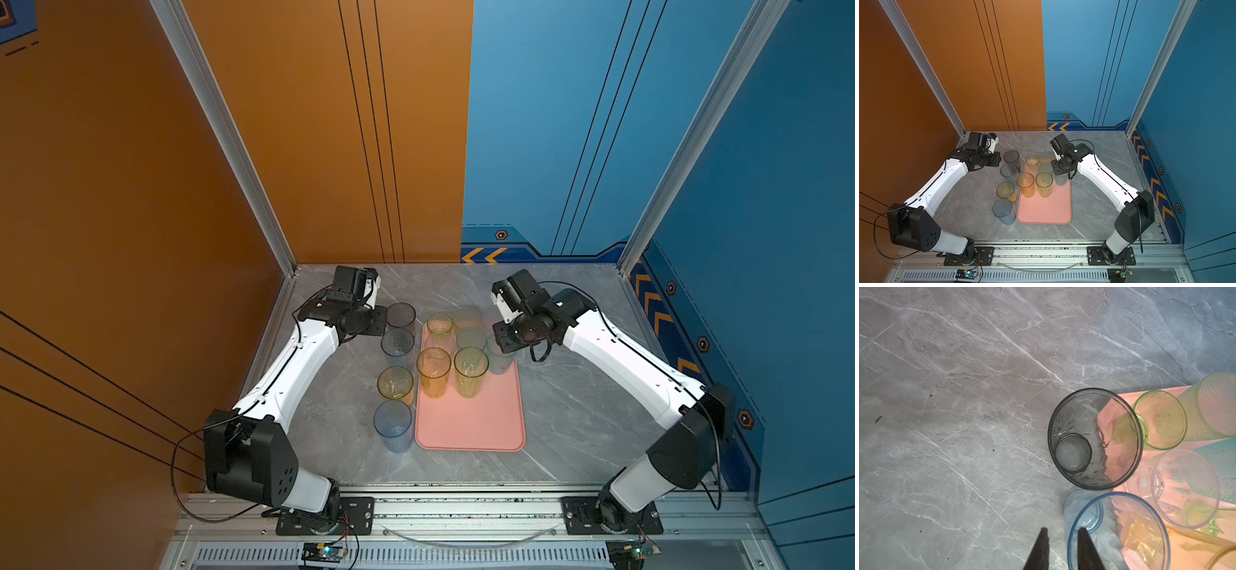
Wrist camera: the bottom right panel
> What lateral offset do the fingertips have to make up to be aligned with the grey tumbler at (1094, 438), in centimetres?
4.8 centimetres right
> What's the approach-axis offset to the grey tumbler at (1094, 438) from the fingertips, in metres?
0.199 metres
